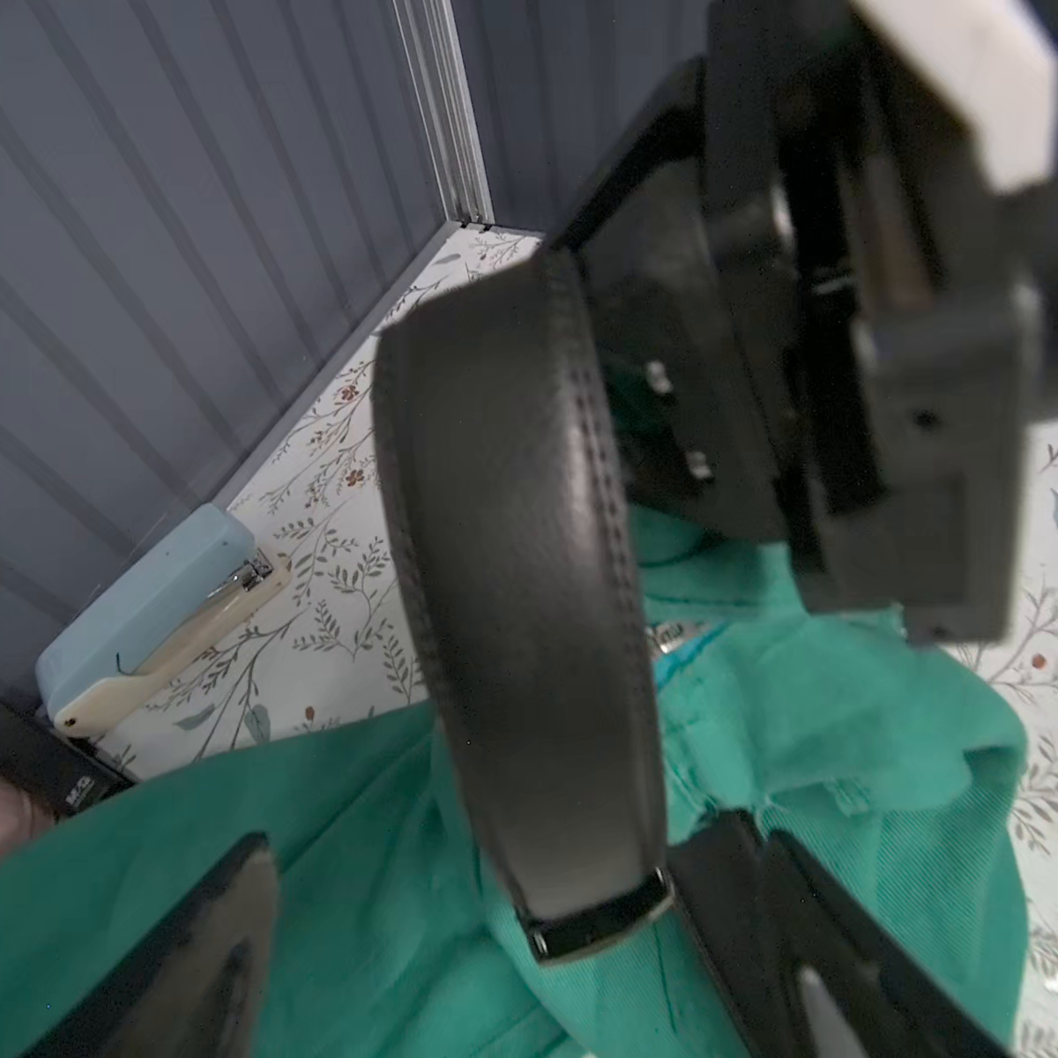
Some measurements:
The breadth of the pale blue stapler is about 6.4 cm.
